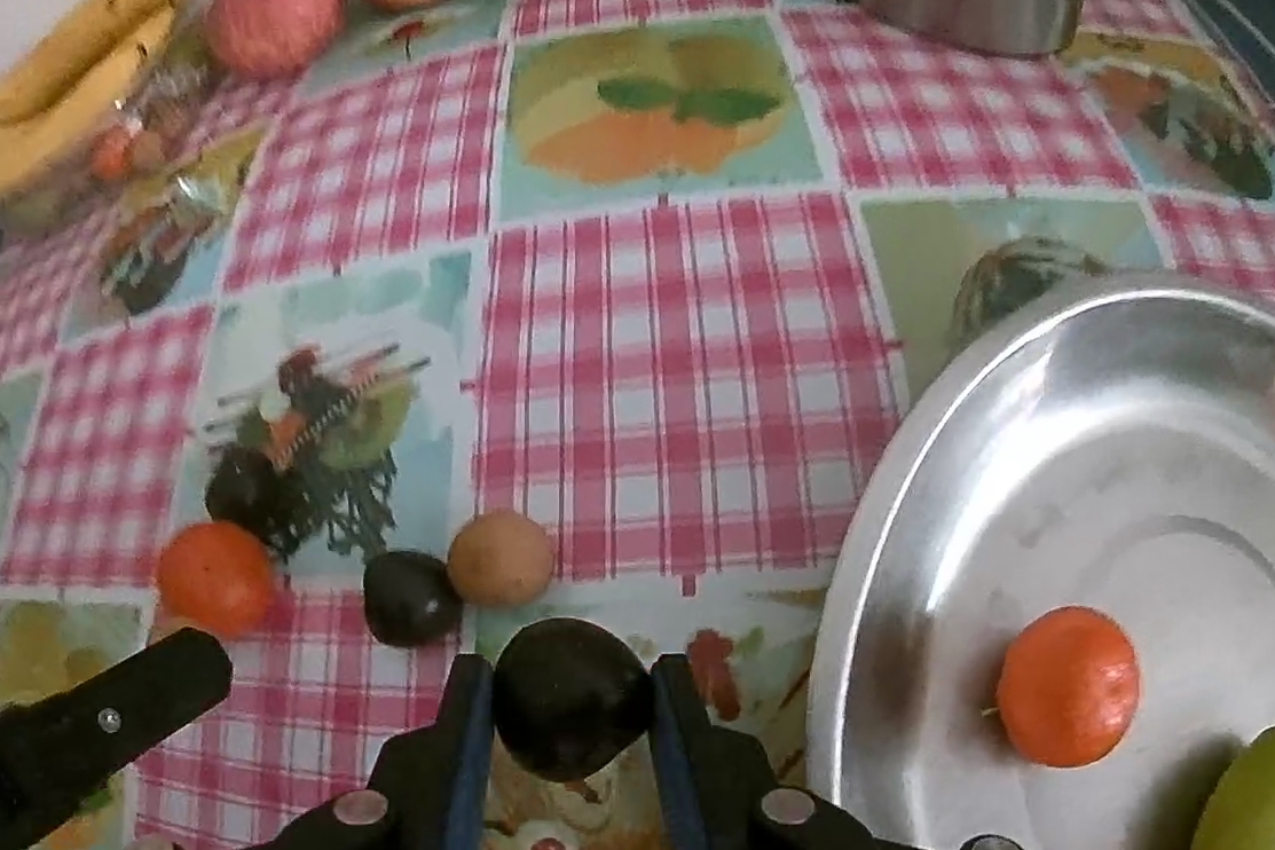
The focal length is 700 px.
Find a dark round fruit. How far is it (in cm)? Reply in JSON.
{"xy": [568, 698], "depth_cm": 10.9}
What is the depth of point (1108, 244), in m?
0.171
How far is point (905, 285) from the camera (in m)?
0.186
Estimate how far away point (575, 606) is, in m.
0.180
